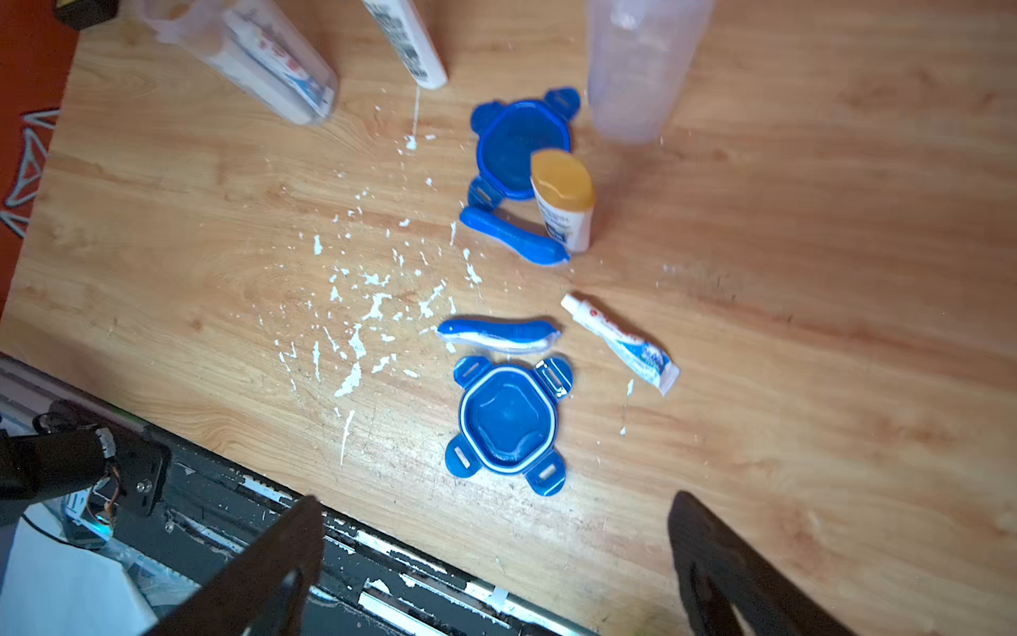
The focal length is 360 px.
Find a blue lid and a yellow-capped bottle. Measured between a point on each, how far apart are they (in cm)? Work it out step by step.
Blue lid: pixel (517, 129), depth ~ 32.8 cm
Yellow-capped bottle: pixel (563, 184), depth ~ 19.9 cm
Difference across the image ~ 9.1 cm
Depth difference = 32.8 - 19.9 = 12.9 cm
Total distance = sqrt(difference across the image**2 + depth difference**2) = sqrt(9.1**2 + 12.9**2) = 15.8 cm
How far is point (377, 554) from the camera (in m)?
0.331
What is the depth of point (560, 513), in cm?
29.4
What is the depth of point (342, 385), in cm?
35.3
